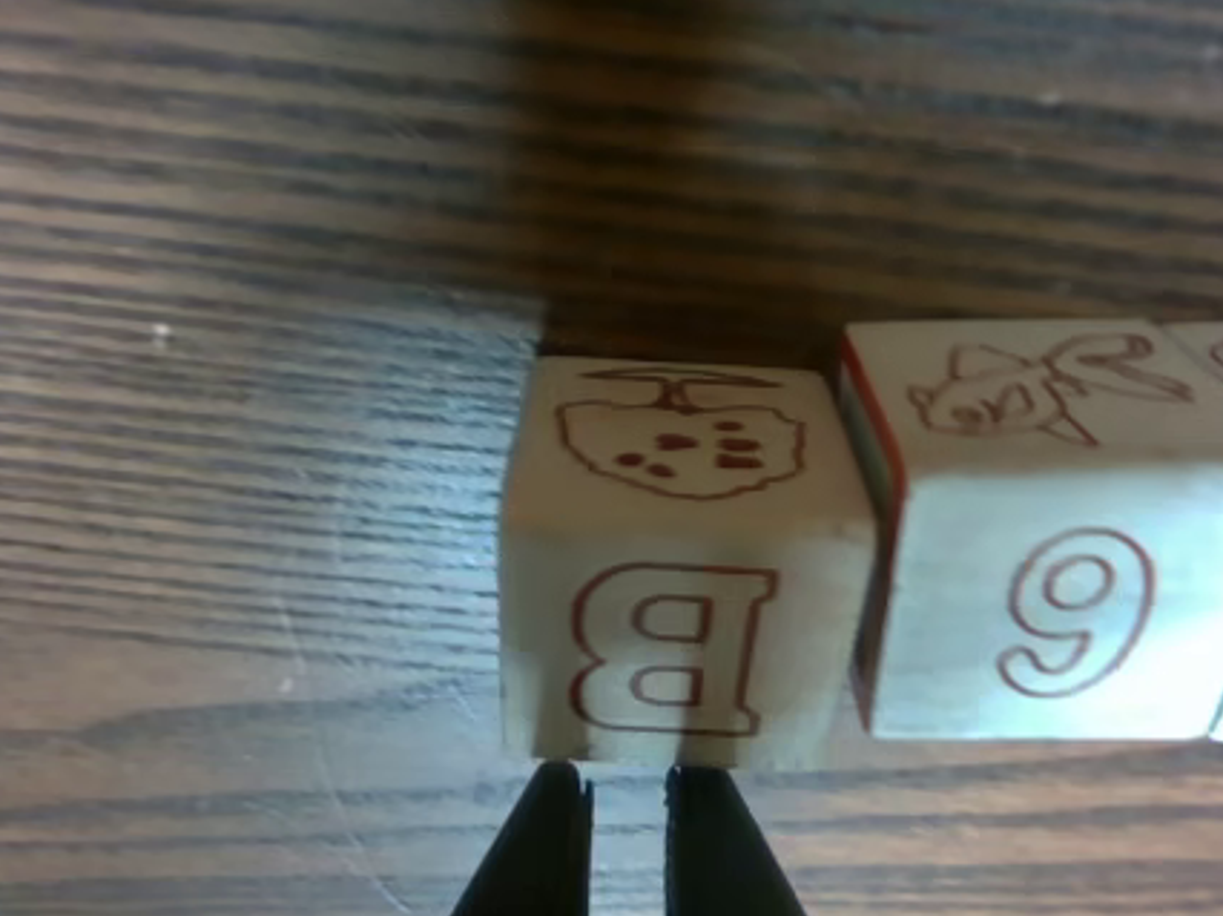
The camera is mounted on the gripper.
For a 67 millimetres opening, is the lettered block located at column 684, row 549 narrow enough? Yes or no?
Yes.
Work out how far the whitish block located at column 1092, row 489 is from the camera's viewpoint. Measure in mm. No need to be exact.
Approximately 70 millimetres.
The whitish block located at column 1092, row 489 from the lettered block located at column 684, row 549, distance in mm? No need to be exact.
Approximately 31 millimetres.
